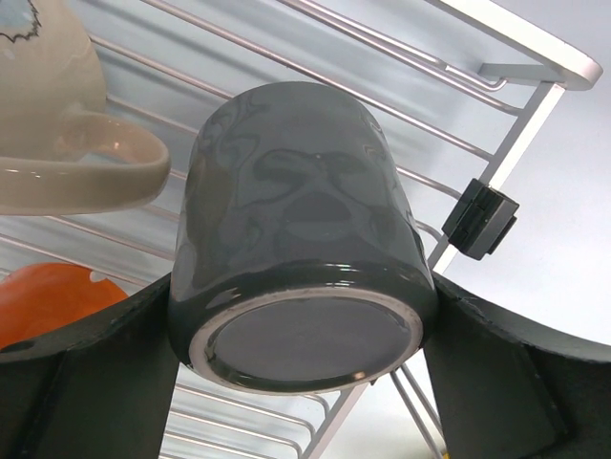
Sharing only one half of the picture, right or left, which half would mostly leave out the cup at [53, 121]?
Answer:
right
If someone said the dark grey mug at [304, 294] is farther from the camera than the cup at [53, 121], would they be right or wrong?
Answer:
wrong
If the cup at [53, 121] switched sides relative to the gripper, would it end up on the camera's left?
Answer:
no
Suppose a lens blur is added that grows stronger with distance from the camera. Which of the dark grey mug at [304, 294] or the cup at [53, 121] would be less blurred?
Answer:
the dark grey mug
